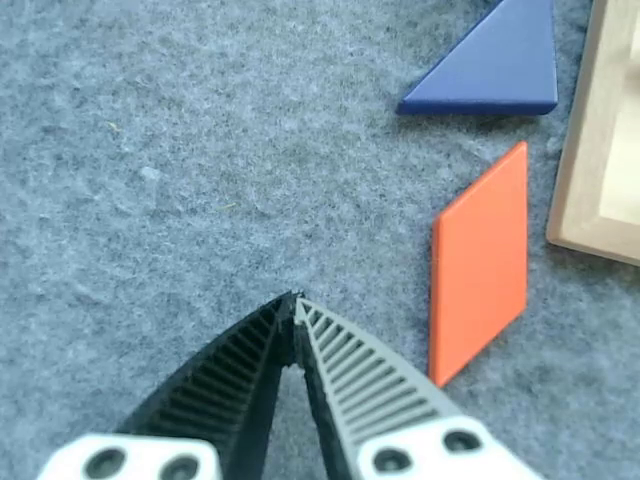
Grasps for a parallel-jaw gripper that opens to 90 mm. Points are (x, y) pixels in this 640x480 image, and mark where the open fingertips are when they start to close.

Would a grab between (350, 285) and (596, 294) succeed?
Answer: Yes

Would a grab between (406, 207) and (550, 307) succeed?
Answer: Yes

